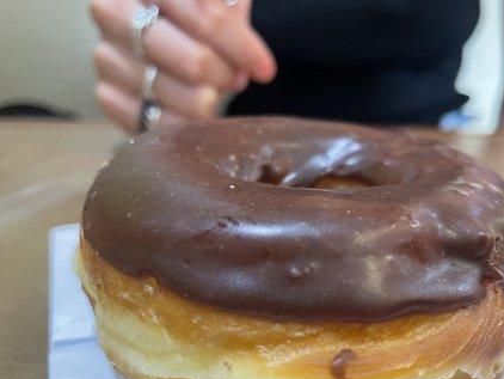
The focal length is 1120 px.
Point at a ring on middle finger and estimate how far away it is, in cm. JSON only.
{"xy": [141, 26], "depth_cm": 40.9}
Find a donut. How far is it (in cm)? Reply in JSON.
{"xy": [307, 279], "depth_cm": 23.8}
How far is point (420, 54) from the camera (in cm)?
52.7
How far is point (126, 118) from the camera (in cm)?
43.9
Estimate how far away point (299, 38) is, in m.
0.51
